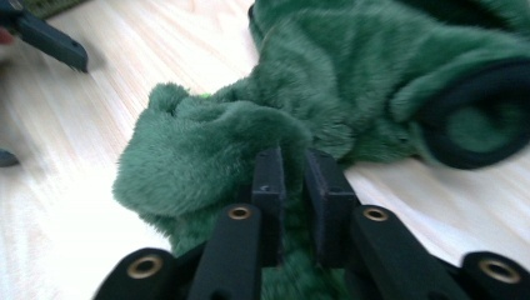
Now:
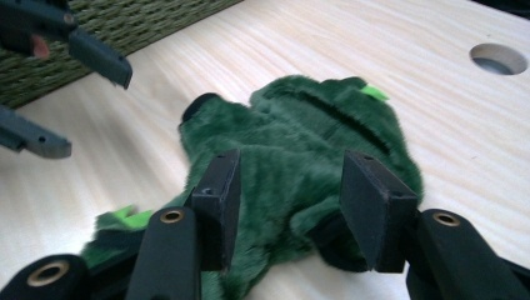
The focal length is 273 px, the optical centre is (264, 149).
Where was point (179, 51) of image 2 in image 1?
out of view
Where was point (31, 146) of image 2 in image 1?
moved
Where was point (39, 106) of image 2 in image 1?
[58, 26]
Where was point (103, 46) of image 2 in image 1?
moved
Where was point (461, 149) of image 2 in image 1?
out of view
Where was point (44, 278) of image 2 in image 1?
on the gripper
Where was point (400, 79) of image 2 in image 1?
out of view
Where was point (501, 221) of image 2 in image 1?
out of view
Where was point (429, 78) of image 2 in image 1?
out of view
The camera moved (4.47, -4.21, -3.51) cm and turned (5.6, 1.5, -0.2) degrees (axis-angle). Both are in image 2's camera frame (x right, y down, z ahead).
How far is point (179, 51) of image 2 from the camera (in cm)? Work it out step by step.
Match in image 1: out of view, so can't triangulate
Estimated depth ≈ 31.1 cm
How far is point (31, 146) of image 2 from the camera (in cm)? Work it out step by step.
Match in image 1: it moved, so can't triangulate
Estimated depth ≈ 14.3 cm
